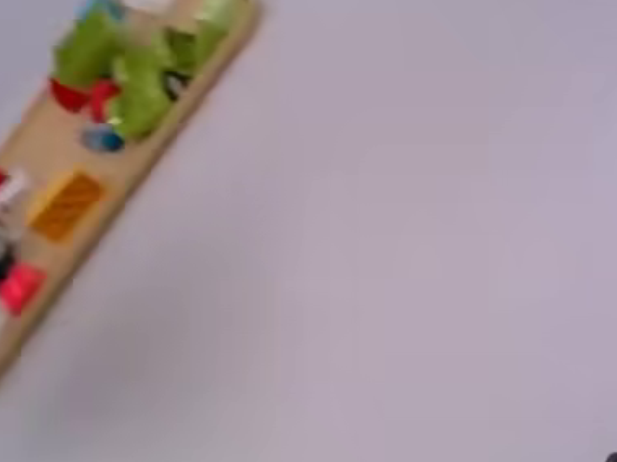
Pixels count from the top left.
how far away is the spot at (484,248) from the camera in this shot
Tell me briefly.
Roughly 27.2 centimeters from the viewpoint.

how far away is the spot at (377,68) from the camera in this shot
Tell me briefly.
Roughly 37.2 centimeters from the viewpoint.

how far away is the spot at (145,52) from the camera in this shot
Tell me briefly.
Roughly 49.8 centimeters from the viewpoint.

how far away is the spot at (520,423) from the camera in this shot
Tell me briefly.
Roughly 22.8 centimeters from the viewpoint.

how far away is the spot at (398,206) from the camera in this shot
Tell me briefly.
Roughly 31.1 centimeters from the viewpoint.

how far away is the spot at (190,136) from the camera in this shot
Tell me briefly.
Roughly 45.8 centimeters from the viewpoint.

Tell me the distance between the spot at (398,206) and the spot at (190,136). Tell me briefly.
roughly 20.2 centimeters

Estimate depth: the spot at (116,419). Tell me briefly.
Approximately 35.9 centimeters.

